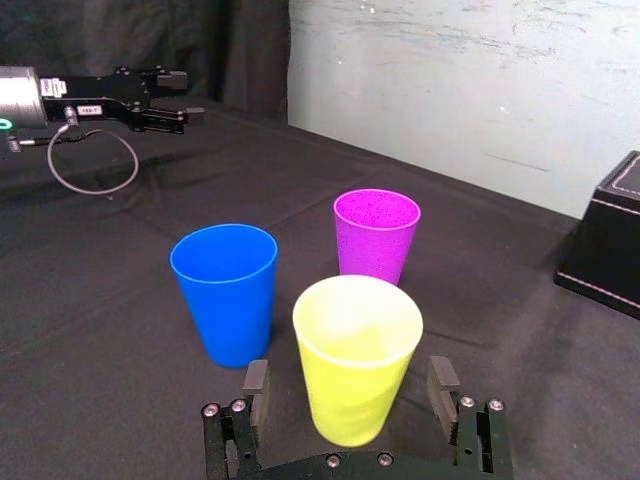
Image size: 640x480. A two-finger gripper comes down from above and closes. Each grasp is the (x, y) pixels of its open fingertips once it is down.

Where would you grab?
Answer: [[275, 344], [434, 364]]

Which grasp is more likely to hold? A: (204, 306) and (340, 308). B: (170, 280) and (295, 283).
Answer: B

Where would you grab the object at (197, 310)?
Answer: [[161, 299], [294, 278]]

